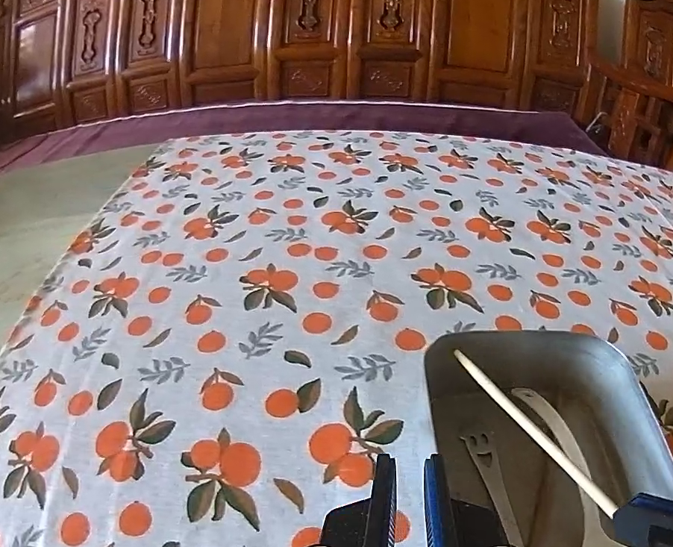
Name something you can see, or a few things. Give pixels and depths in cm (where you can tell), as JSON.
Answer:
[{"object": "orange-print cloth", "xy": [263, 295], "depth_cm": 35.8}, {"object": "tray", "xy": [517, 338], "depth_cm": 24.4}, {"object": "chopstick", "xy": [532, 426]}]

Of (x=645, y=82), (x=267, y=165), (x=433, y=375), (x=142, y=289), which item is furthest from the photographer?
(x=645, y=82)

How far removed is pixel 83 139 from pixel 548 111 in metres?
1.32

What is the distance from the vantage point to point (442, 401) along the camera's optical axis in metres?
0.26

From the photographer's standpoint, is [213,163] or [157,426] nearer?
[157,426]

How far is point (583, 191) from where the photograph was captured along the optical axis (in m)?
0.53

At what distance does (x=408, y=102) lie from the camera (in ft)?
3.98

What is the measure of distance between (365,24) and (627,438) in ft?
4.07

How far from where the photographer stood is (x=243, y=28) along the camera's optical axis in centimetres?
117.9

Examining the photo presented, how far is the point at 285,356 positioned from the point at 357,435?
0.08 meters

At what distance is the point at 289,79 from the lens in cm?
123.5

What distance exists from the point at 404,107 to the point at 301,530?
1120 mm

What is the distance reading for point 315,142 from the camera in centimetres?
62.7

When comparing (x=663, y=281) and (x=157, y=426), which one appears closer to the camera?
(x=157, y=426)

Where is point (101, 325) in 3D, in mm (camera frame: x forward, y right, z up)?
(338, -192, -34)

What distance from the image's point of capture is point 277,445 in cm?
24.9

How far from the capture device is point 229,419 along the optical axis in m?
0.27

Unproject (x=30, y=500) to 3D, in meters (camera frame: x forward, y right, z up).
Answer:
(0.215, -0.200, -0.126)
